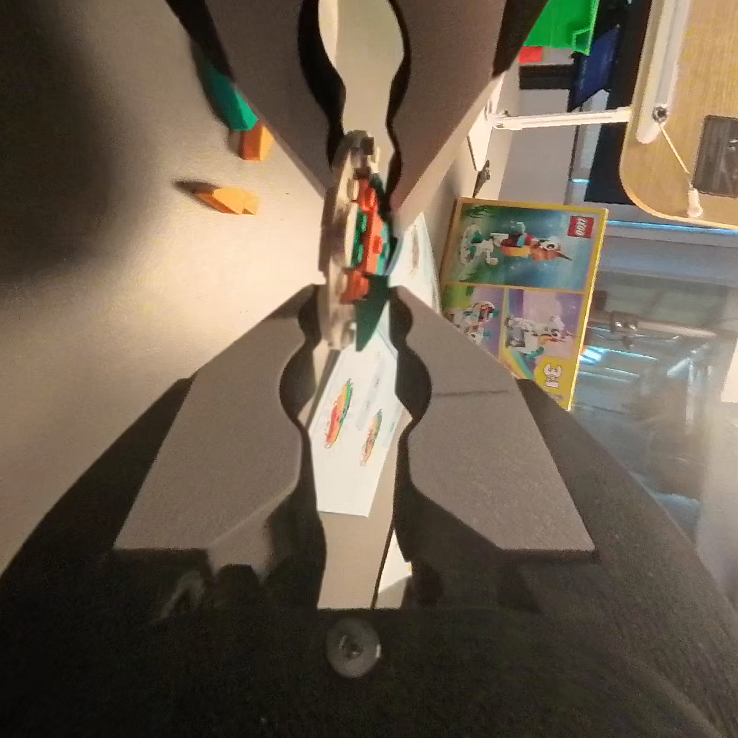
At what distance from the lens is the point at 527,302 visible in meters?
0.432

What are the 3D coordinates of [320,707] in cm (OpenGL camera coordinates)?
(-0.5, -3.3, -4.9)

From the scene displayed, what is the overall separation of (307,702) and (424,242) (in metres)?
0.351

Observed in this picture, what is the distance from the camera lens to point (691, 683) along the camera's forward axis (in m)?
0.055

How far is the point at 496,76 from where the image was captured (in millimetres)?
96

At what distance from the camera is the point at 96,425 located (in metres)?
0.131

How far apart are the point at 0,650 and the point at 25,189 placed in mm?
92

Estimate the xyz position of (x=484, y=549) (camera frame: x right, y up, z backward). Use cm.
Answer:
(1.6, -2.5, -6.7)

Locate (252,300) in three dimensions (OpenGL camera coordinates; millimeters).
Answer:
(-49, 30, -185)

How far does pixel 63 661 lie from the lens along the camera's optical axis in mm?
55

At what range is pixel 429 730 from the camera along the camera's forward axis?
48mm

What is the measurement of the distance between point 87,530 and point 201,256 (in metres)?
0.107

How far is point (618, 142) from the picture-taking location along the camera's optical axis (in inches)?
67.48

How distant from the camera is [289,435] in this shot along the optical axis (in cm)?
8.2

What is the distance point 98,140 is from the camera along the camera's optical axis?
0.110 metres
